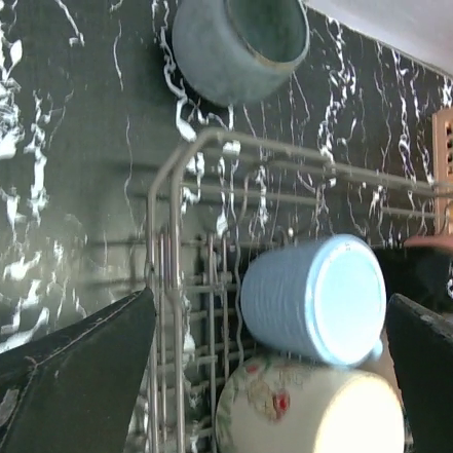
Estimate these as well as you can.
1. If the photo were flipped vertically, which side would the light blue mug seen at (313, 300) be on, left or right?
right
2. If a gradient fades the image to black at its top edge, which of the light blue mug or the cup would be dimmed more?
the light blue mug
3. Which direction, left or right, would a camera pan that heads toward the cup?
right
